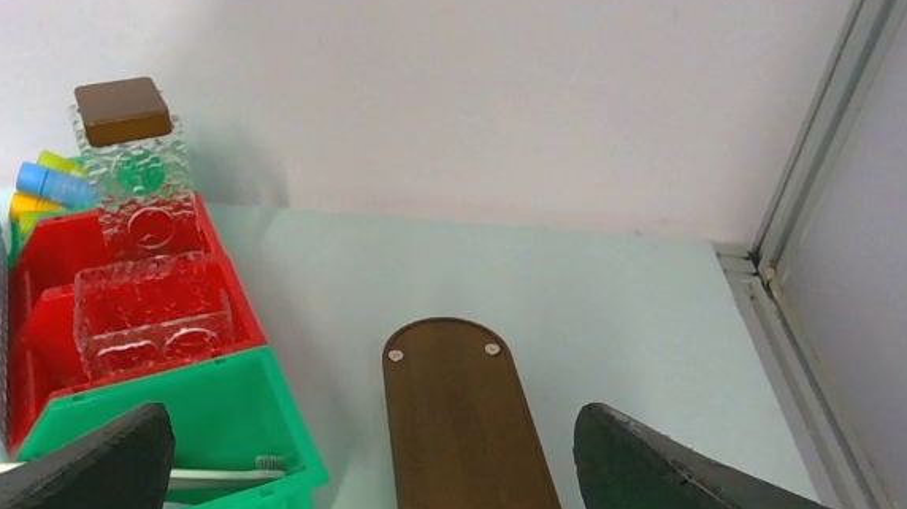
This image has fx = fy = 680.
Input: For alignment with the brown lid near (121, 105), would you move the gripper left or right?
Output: left
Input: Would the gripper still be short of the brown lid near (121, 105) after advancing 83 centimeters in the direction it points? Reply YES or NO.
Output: NO
